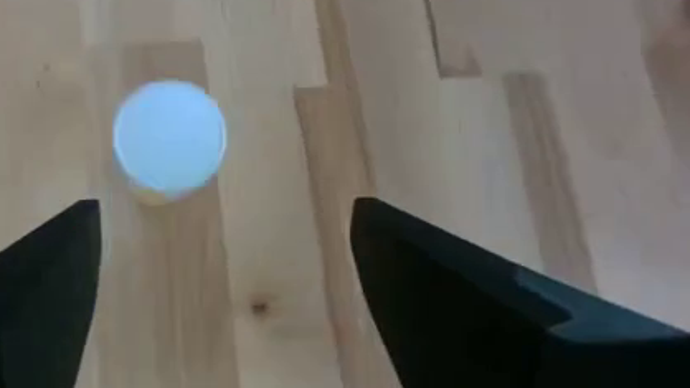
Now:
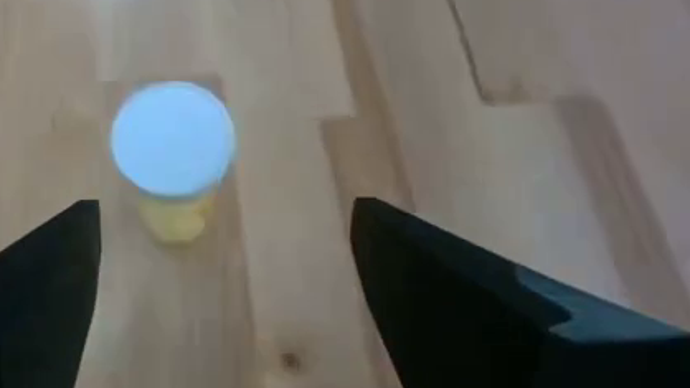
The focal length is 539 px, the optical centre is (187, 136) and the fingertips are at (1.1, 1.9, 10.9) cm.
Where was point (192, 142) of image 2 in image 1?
[190, 142]
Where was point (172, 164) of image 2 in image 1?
[171, 163]
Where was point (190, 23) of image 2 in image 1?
out of view
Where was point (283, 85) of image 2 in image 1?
[260, 52]
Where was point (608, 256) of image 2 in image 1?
[531, 225]
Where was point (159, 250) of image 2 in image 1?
[142, 210]
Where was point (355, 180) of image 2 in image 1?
[323, 149]
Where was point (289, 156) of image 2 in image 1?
[264, 123]
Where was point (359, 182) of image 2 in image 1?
[326, 150]
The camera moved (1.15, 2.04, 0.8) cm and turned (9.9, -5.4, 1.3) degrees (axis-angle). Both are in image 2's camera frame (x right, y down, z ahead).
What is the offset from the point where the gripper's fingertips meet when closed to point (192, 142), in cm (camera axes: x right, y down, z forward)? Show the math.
Match in image 1: (190, 142)
Lens distortion: small
Corrected for the turn = (190, 142) rotated by (-9.9, 5.4, -1.3) degrees = (243, 236)
Shift in y = 236 - 142 = 94 px
Pixels from centre = 236 - 136 = 100 px
Depth = (focal length × move down - pixels from centre × move ahead) / shift = (539 × 2.04 - 100 × 0.8) / 94 = (1099.56 - 80) / 94 = 1019.56 / 94 = 10.8 cm
Right of the camera = (x - centre x) × depth / focal length = (192 - 187) × 10.8 / 539 = 0.1 cm
Down from the camera = (y - centre y) × depth / focal length = (142 - 136) × 10.8 / 539 = 0.1 cm
Offset = (right, down, depth) - fingertips = (0.1, 0.1, 10.8) - (1.1, 1.9, 10.9) = (-1.0, -1.8, -0.1) cm
Between the fingers? maybe
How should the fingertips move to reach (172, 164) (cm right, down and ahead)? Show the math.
Match in image 1: (171, 163)
Lens distortion: small
Corrected for the turn = (171, 163) rotated by (-9.9, 5.4, -1.3) degrees = (224, 258)
Shift in y = 258 - 164 = 94 px
Pixels from centre = 258 - 136 = 122 px
Depth = (focal length × move down - pixels from centre × move ahead) / shift = (539 × 2.04 - 122 × 0.8) / 94 = (1099.56 - 97.6) / 94 = 1001.96 / 94 = 10.7 cm
Right of the camera = (x - centre x) × depth / focal length = (172 - 187) × 10.7 / 539 = -0.3 cm
Down from the camera = (y - centre y) × depth / focal length = (164 - 136) × 10.7 / 539 = 0.6 cm
Offset = (right, down, depth) - fingertips = (-0.3, 0.6, 10.7) - (1.1, 1.9, 10.9) = (-1.4, -1.3, -0.2) cm
Between the fingers? maybe
